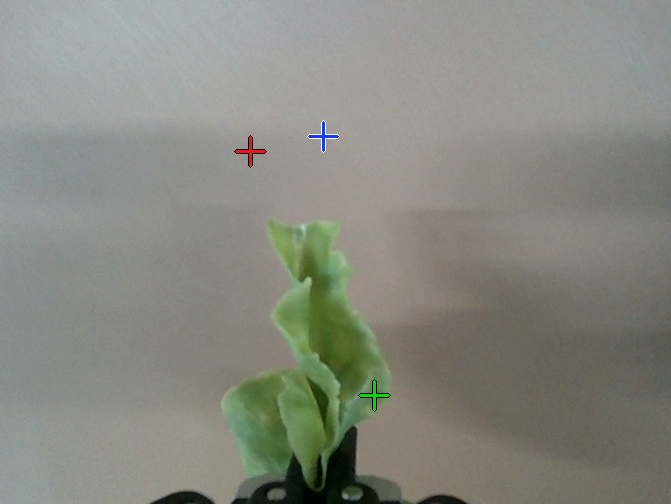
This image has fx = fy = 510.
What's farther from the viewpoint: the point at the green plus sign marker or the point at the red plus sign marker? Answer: The point at the red plus sign marker
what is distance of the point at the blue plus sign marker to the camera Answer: ~22.2 centimetres
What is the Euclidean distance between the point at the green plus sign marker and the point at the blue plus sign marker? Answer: ~12.4 centimetres
